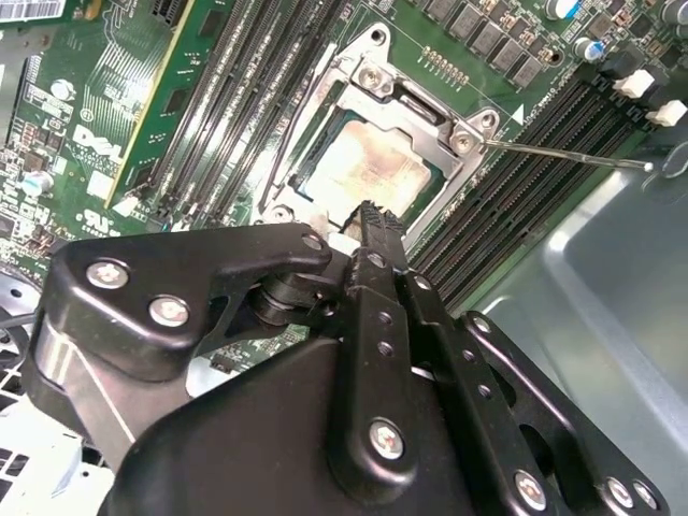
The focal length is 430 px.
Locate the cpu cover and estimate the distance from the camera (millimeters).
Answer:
[414,106], 167 millimeters

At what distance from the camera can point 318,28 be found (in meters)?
0.155

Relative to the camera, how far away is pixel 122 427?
0.199ft

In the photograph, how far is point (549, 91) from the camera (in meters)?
0.169

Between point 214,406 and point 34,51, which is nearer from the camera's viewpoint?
point 214,406

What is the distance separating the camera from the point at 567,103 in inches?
6.63

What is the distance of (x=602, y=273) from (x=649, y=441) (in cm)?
6.8

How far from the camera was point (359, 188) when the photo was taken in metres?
0.182

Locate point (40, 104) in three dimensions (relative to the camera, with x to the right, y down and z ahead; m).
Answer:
(-0.121, -0.061, 0.169)

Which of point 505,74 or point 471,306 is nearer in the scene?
point 505,74

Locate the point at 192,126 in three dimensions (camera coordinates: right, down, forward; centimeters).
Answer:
(-6.0, -5.2, 17.1)

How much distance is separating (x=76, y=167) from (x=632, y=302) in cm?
23.1

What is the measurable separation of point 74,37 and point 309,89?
8.8 centimetres

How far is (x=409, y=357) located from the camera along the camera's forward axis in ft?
0.278

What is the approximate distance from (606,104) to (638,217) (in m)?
0.048

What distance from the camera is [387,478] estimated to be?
5.7 centimetres

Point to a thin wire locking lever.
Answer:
(570,154)

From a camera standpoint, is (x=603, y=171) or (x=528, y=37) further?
(x=603, y=171)

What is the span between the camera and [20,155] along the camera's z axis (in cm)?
18.0
